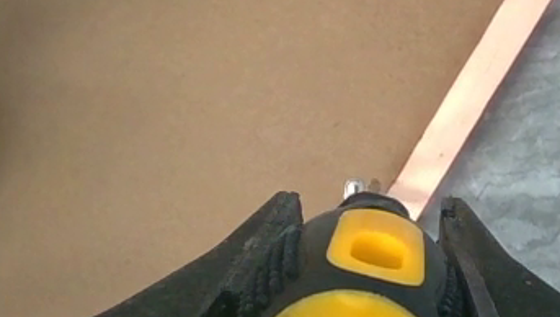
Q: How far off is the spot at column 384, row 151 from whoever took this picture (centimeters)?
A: 28.4 centimeters.
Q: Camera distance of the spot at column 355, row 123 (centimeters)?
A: 28.7 centimeters.
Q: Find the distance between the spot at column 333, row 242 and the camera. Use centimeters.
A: 10.8 centimeters.
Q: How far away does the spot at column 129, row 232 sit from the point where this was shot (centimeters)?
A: 31.0 centimeters.
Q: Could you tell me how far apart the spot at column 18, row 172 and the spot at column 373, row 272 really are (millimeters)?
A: 253 millimeters.
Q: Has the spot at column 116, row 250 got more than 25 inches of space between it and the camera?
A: No.
